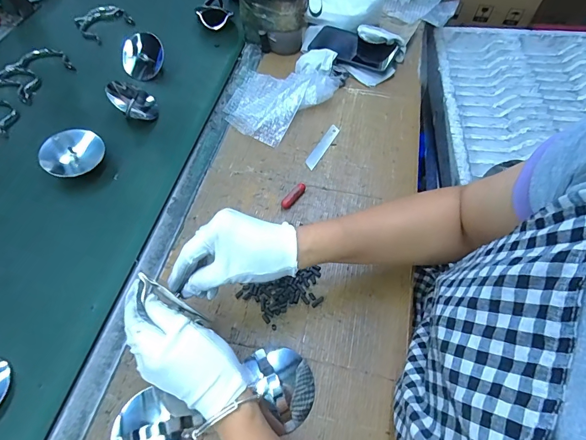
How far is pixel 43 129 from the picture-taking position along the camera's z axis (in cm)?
59.9

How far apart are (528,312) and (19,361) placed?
0.495 m

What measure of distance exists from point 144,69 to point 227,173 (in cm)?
31.1

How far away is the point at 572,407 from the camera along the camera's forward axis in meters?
0.173

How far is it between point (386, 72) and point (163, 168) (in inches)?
17.05

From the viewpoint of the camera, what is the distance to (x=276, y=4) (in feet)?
2.082

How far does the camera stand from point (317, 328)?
424 millimetres

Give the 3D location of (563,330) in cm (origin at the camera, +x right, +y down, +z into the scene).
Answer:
(14.0, 5.7, 18.6)

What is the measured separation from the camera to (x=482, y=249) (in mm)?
285

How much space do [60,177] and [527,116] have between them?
0.840 meters

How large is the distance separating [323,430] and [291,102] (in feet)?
1.540

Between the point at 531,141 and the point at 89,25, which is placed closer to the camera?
the point at 531,141

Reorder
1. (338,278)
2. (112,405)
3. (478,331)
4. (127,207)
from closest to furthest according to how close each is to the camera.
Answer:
(478,331), (112,405), (338,278), (127,207)

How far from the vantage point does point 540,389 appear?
0.185m

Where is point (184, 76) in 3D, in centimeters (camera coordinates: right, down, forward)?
(-20.5, -27.1, 68.2)

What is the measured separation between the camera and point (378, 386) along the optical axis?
0.391m

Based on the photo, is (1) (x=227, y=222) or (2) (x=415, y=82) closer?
(1) (x=227, y=222)

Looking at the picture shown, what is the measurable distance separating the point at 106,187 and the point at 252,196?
214mm

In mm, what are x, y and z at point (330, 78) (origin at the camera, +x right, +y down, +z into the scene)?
(64, -243, 622)

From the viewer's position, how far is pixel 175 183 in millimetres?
541

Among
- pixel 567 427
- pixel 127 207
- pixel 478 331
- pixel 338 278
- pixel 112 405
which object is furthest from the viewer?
pixel 127 207

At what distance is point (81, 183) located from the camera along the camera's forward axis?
0.522 metres

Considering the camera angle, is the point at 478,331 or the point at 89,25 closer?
the point at 478,331
